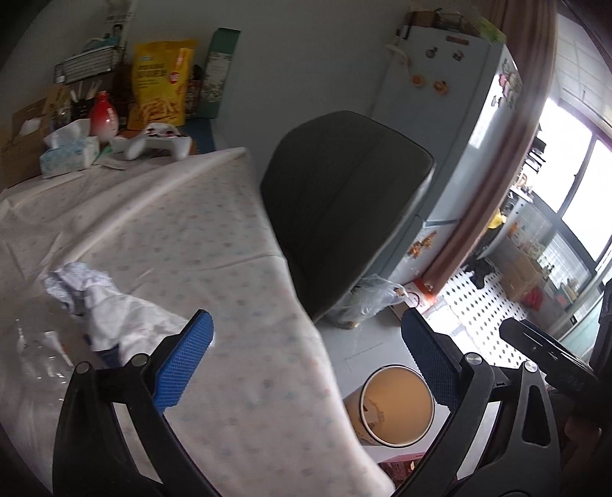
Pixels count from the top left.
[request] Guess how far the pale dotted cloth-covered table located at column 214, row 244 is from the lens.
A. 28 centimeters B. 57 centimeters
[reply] A
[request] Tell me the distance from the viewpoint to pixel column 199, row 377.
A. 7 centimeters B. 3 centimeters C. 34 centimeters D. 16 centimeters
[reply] D
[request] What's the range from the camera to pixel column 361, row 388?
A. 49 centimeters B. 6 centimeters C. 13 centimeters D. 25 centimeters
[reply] A
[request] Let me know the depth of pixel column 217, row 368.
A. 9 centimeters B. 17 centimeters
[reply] B
